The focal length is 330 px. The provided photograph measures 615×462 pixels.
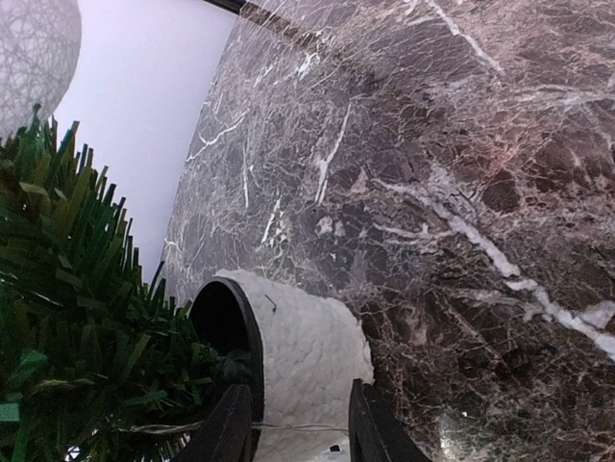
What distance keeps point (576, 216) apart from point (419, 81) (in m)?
0.108

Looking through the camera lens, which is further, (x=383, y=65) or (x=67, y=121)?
(x=67, y=121)

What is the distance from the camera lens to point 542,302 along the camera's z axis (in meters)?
0.090

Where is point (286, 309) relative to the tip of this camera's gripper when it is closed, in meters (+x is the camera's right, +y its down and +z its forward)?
(-0.005, -0.020, 0.039)

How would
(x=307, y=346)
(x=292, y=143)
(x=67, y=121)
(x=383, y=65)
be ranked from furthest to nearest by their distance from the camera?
1. (x=67, y=121)
2. (x=292, y=143)
3. (x=383, y=65)
4. (x=307, y=346)

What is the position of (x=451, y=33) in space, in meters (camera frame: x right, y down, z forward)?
(0.081, -0.106, 0.141)

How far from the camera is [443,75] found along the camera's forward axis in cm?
14.3

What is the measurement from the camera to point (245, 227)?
0.301 m

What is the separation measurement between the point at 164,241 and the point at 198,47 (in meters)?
0.416

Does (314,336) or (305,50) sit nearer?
(314,336)

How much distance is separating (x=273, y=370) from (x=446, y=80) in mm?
153

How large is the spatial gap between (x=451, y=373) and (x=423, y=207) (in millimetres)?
74

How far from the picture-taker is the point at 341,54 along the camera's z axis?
0.224 meters

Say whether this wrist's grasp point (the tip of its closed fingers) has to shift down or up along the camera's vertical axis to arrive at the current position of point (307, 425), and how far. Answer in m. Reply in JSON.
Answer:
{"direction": "down", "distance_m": 0.022}

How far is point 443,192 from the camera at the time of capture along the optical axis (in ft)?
0.445

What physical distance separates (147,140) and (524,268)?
2.188ft

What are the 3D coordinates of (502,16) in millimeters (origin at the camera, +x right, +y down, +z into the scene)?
(98, -104, 115)

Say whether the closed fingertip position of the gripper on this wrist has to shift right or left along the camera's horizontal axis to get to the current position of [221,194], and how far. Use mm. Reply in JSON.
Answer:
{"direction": "left", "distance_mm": 91}

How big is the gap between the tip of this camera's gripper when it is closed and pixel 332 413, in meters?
0.035

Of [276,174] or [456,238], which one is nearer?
[456,238]

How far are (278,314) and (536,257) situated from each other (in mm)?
100

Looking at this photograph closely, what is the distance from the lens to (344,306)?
0.166 metres

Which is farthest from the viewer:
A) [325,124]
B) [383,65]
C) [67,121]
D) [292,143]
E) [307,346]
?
[67,121]

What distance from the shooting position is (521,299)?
0.097 m

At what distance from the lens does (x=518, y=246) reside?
0.336 feet

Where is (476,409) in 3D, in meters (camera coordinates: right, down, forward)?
(0.067, 0.067, 0.100)

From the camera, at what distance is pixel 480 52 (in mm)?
125
